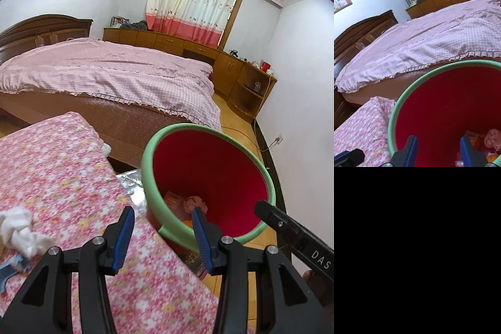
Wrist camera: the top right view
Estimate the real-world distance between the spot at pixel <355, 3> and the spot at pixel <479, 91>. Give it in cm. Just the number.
289.0
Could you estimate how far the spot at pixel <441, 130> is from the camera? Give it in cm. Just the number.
35.2
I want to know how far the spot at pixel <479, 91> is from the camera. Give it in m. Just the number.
0.288
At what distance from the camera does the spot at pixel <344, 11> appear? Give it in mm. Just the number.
2120
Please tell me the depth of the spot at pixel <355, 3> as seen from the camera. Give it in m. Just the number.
2.265
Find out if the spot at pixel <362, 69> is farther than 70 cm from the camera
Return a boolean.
True
